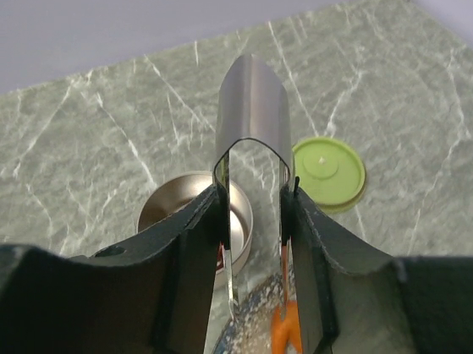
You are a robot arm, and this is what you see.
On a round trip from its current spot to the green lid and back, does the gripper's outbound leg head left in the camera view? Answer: no
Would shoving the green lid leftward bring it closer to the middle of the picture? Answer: yes
